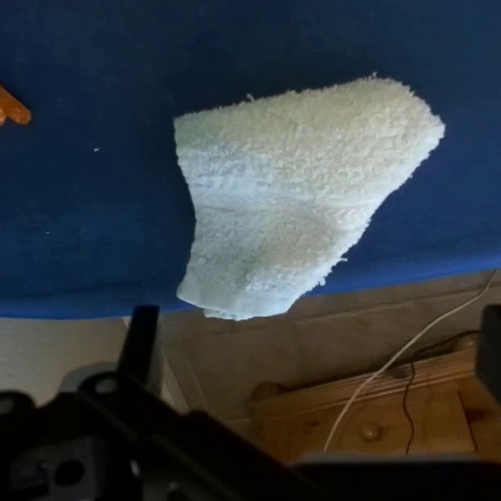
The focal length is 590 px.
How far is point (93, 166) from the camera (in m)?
0.330
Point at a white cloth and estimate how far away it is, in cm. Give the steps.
Position in the image: (281, 193)
Edge pixels: (290, 90), (323, 283)
Size in pixels = sqrt((323 - 290)^2 + (283 - 90)^2) = 196 px
Real size ≈ 10.0 cm
Distance from the camera = focal length * real size / size in pixels = 590 * 10.0 / 196 = 30.1 cm
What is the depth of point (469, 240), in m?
0.325
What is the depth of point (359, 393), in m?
1.371
